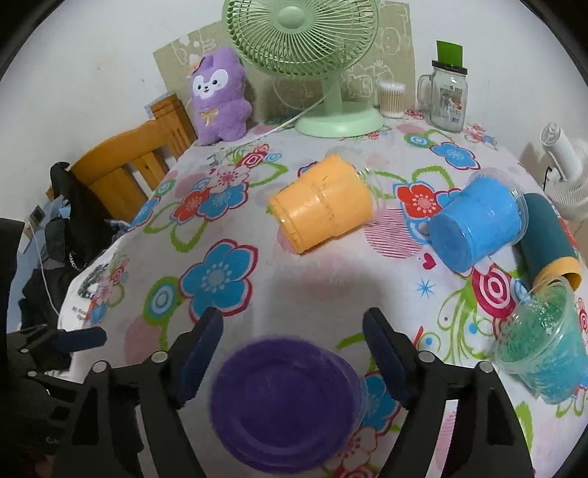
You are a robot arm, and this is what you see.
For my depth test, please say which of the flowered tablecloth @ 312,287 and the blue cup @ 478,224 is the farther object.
the flowered tablecloth

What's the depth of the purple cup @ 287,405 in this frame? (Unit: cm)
approximately 6.4 centimetres

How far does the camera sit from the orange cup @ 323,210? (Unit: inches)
approximately 6.6 inches

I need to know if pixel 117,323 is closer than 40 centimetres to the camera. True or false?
true

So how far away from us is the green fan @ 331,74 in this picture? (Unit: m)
approximately 0.257 metres

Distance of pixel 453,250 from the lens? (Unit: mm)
approximately 146 millimetres

